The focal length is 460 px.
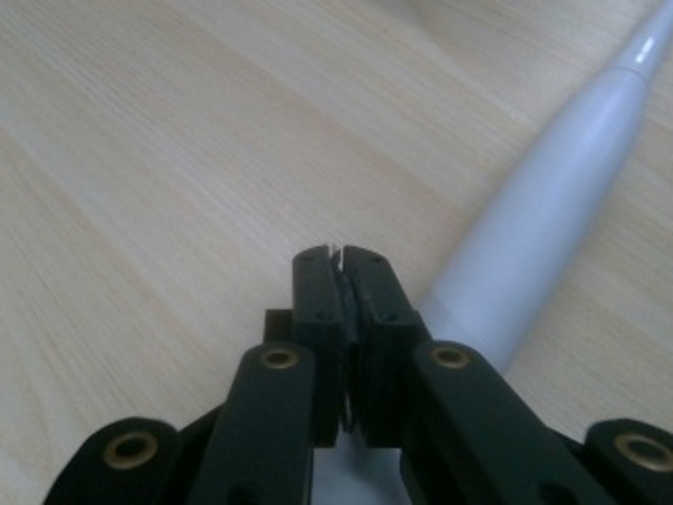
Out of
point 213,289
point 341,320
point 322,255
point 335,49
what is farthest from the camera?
point 335,49

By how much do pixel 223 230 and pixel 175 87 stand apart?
63mm

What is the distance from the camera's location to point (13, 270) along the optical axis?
4.98 inches

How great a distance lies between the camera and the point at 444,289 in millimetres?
110

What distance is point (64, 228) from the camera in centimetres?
13.3

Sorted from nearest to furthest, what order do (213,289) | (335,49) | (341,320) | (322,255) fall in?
1. (341,320)
2. (322,255)
3. (213,289)
4. (335,49)

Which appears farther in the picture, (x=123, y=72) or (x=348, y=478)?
(x=123, y=72)

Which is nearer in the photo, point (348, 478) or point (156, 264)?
point (348, 478)

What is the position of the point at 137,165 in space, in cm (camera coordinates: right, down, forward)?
(-6.5, -2.9, 14.4)

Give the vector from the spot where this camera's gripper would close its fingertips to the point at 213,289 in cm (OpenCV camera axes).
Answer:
(-3.3, 0.4, 1.5)

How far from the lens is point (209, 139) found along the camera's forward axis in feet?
0.493

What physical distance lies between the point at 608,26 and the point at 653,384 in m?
0.134

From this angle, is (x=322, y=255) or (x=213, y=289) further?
(x=213, y=289)

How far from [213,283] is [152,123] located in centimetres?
6.5

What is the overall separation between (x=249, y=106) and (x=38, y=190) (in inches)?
2.94

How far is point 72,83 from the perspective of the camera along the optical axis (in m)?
0.158

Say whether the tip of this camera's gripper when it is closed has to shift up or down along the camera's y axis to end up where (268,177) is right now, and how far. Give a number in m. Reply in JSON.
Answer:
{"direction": "up", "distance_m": 0.030}

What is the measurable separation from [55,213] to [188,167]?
0.044 meters

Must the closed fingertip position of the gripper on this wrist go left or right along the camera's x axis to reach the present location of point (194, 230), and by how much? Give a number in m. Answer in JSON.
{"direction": "left", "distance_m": 0.041}

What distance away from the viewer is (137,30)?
0.561 feet

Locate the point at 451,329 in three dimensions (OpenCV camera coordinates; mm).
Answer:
(24, 16, 98)

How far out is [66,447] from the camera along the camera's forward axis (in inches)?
4.23

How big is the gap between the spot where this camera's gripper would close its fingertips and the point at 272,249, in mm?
28

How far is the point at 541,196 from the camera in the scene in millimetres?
136

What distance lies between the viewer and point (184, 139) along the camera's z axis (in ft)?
0.491

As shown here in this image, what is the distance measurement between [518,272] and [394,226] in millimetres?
36

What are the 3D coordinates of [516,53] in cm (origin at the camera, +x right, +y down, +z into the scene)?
(6.5, -7.3, 17.3)
